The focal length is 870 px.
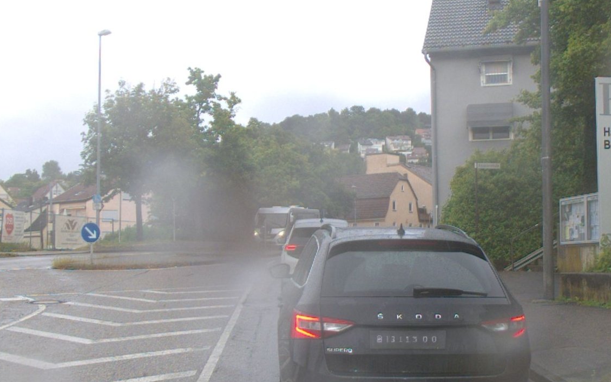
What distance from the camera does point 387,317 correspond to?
5.15m

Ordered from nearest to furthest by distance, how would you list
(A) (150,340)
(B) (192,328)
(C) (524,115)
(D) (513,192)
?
1. (A) (150,340)
2. (B) (192,328)
3. (D) (513,192)
4. (C) (524,115)

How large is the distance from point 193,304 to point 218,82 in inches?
1607

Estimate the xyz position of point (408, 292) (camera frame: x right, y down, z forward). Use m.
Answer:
(0.62, 0.58, 5.20)

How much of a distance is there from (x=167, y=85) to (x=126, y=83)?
3475mm

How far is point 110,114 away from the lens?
4545cm

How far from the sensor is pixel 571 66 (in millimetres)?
17503

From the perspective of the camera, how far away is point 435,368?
5.17 metres

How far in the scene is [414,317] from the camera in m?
5.24

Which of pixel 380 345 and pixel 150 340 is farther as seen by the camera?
pixel 150 340

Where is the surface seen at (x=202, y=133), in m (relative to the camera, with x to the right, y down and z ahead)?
(-6.34, -3.38, 54.23)

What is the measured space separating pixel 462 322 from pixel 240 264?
79.2 ft

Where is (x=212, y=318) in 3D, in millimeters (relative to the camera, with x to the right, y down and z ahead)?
(-1476, 1935, 13954)

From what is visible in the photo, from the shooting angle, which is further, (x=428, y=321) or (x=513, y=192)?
(x=513, y=192)

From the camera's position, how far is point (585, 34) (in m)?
19.4

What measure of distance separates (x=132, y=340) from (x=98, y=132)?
35112 mm

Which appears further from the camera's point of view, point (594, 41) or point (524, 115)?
point (524, 115)

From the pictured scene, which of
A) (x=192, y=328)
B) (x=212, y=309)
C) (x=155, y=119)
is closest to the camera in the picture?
(x=192, y=328)

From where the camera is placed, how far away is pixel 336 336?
5.25 m

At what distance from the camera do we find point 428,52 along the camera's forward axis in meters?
33.3

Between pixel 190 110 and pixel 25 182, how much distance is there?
27867 mm

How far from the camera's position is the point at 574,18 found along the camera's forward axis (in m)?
18.8

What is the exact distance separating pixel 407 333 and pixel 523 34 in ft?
54.4
